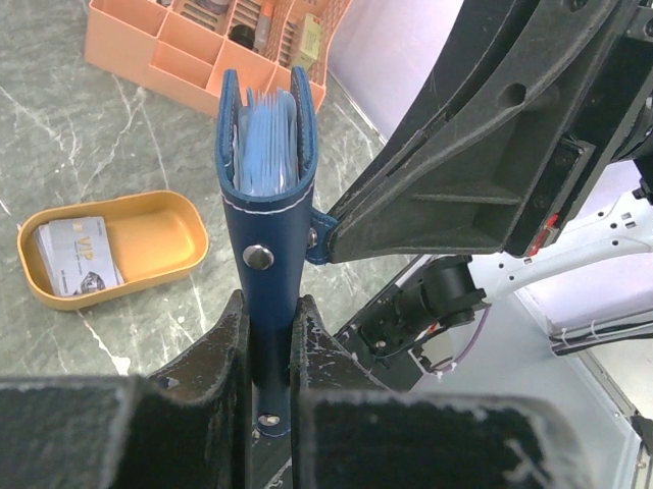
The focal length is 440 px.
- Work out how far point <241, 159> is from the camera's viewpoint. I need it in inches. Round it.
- Roughly 4 in.
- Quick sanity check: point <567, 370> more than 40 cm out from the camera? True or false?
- true
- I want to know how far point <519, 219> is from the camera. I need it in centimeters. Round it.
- Maybe 18 cm.
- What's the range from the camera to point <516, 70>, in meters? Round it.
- It's roughly 0.15 m from the lens.
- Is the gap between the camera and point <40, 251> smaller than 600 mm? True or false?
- true
